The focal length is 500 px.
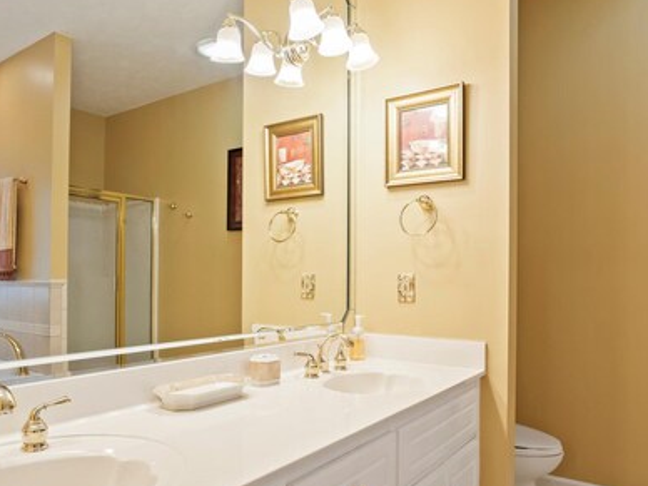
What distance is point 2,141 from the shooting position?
100cm

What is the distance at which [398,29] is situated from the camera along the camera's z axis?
2208 millimetres

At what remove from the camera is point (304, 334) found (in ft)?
6.50

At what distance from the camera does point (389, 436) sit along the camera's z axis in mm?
1267

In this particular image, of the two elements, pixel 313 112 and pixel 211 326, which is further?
pixel 313 112

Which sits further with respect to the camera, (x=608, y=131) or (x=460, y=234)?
(x=608, y=131)

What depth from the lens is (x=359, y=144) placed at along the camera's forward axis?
2.27 meters

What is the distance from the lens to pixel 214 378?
1.35m

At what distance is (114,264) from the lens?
49.2 inches

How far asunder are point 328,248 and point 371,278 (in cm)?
24

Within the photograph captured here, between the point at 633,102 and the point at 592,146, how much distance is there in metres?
0.24

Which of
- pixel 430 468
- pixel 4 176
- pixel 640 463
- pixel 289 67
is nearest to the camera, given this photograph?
pixel 4 176

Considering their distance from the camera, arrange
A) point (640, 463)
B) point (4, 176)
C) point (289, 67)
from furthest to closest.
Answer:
point (640, 463)
point (289, 67)
point (4, 176)

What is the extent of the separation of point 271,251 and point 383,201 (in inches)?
23.2

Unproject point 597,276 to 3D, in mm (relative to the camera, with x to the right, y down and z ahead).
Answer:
(1332, 179, 2712)

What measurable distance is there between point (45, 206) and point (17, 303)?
0.77 ft

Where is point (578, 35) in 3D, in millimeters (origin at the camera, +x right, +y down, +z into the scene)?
(1263, -1042, 2854)

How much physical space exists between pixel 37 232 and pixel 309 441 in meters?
0.77

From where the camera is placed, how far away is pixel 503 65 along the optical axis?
1.99 meters

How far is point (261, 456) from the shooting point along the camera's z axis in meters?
0.90

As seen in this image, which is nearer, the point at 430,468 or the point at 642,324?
the point at 430,468

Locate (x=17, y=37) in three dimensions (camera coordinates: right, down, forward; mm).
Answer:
(-679, -455, 1044)

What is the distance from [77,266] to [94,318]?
14cm
